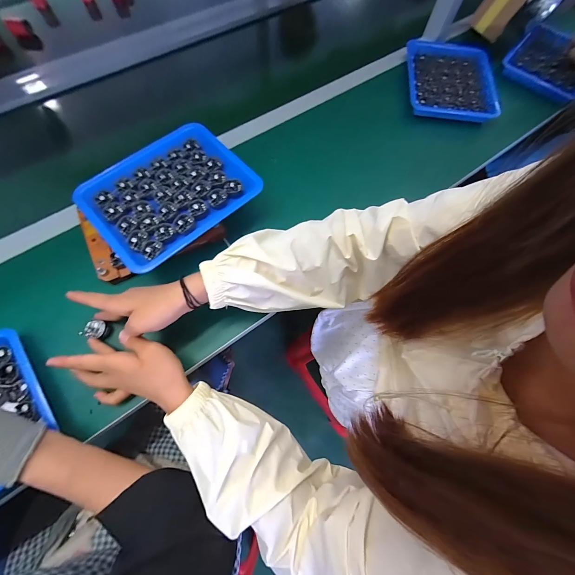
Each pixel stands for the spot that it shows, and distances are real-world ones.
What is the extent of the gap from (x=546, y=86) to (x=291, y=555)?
952 millimetres

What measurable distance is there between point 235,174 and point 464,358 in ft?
1.225

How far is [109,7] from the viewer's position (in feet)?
2.229

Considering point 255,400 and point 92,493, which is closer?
point 92,493

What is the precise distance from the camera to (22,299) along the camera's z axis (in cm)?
42.4

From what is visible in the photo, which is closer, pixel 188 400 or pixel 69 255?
pixel 188 400

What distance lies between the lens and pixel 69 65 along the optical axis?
0.582 metres

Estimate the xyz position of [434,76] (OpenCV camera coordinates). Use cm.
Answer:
(31.4, -45.0, 57.3)

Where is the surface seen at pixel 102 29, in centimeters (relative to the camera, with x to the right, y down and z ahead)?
(-49.1, -68.3, 71.2)

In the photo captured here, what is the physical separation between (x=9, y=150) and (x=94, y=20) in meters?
0.429

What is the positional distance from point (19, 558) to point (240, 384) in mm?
604

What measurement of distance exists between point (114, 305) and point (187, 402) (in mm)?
136

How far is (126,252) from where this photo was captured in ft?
1.154

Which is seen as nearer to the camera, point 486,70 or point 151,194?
point 151,194

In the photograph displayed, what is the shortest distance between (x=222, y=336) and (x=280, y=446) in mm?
162

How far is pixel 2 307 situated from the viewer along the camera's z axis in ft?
1.339

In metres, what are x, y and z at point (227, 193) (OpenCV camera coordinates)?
(-0.089, -0.140, 0.401)

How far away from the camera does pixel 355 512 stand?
238 millimetres

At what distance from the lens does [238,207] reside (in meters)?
0.394

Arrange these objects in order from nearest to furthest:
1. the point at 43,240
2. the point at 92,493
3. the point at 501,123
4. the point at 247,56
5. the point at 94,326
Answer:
the point at 92,493
the point at 94,326
the point at 43,240
the point at 501,123
the point at 247,56

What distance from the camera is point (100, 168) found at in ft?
2.209

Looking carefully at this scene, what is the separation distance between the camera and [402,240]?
28.4 cm

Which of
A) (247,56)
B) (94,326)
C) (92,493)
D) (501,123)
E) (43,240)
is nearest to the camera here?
(92,493)
